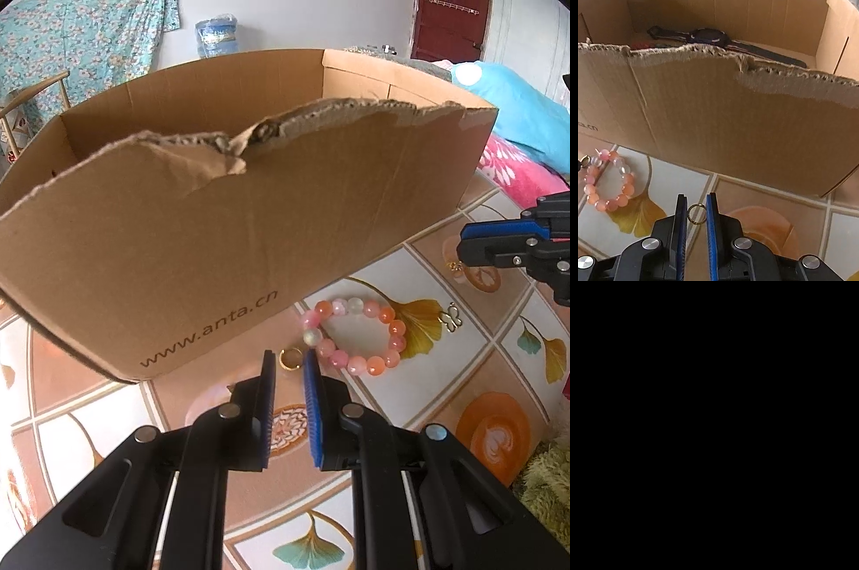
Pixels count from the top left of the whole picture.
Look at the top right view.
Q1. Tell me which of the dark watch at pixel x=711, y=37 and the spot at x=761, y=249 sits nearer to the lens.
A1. the spot at x=761, y=249

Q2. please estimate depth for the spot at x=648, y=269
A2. 0.065m

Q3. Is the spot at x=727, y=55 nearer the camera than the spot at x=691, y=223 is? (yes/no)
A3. yes

